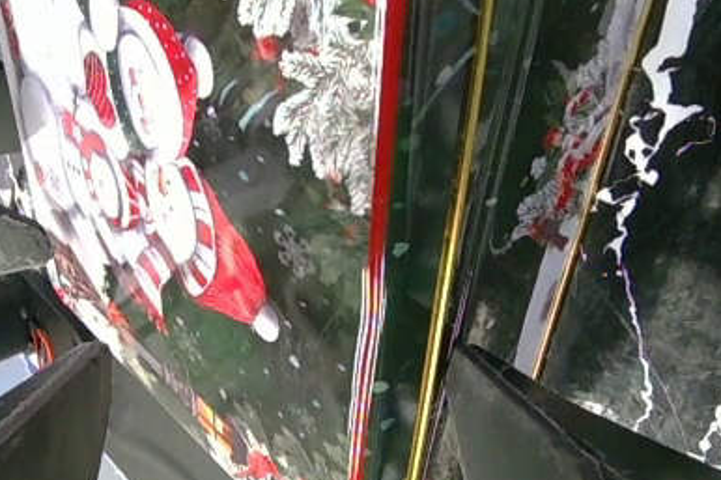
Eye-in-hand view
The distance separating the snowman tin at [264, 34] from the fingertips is 6 centimetres.
